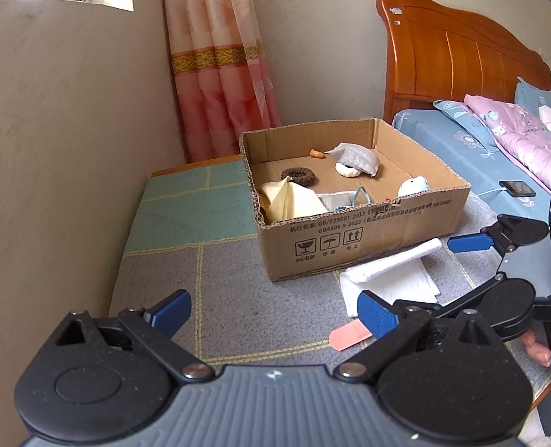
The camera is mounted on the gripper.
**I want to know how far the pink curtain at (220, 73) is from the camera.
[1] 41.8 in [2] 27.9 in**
2

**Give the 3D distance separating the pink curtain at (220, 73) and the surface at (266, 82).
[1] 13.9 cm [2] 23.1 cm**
2

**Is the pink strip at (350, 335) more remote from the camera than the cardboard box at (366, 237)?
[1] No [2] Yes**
1

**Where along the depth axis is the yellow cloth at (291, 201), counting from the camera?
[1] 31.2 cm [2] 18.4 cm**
1

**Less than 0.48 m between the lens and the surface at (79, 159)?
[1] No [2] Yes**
2

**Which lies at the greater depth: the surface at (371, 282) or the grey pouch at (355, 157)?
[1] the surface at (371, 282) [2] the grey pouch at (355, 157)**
2

